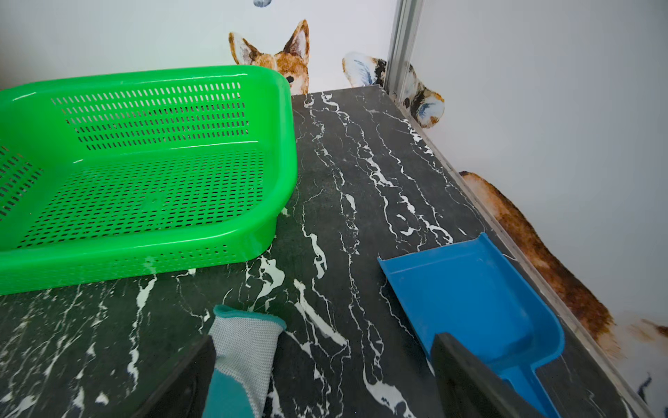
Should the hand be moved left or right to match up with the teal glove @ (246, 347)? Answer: left
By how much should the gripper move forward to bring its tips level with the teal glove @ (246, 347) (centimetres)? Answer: 6.8
